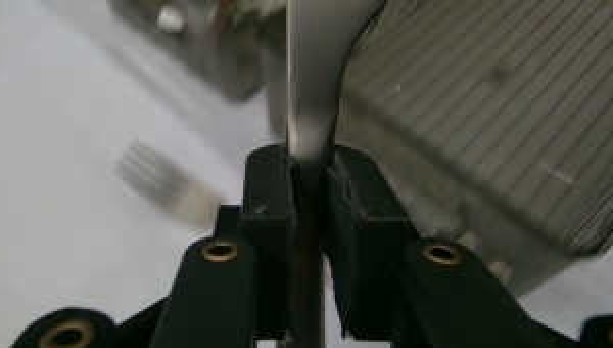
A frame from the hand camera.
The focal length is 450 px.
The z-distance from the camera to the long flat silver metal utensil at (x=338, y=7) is 86 mm.
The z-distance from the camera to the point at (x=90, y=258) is 224 mm.
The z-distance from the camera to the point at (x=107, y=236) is 230 mm.
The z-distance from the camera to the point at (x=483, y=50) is 291 mm.
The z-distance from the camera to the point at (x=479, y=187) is 242 mm.
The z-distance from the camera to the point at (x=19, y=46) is 308 mm.
